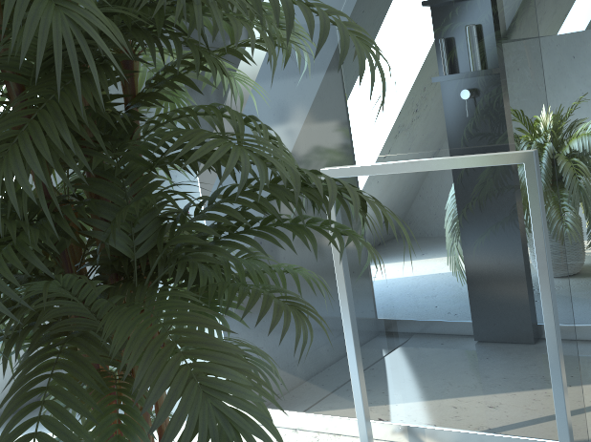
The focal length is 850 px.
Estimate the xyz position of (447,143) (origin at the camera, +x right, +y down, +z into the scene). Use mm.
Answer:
(416, -213, 2308)

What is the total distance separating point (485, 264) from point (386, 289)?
13.0 inches

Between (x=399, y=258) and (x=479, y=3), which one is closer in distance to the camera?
(x=479, y=3)

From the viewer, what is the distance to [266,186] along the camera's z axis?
1298 mm

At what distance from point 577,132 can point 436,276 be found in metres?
1.05

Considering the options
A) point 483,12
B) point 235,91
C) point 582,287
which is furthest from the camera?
point 582,287

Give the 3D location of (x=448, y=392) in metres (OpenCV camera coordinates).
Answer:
(0.44, 0.49, 2.47)

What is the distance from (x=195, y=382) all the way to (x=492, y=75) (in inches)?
56.7

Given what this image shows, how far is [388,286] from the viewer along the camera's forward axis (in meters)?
2.51

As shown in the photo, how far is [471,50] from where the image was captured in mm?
2211

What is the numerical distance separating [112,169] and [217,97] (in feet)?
4.73

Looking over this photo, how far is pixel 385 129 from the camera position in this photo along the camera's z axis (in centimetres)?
241

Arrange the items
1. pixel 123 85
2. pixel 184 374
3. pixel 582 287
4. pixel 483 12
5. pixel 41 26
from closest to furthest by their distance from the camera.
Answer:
1. pixel 41 26
2. pixel 184 374
3. pixel 123 85
4. pixel 483 12
5. pixel 582 287

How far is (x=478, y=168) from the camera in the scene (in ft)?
7.45

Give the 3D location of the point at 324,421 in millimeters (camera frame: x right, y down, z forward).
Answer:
(94, 637, 2748)

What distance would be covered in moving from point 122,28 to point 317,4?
301 millimetres

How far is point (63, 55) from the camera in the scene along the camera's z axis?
4.14 ft

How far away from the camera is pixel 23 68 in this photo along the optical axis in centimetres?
124

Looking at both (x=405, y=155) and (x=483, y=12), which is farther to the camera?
(x=405, y=155)

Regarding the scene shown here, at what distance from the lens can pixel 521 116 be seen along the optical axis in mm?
2172

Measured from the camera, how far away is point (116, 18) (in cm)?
123

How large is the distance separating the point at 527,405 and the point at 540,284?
1.36 ft
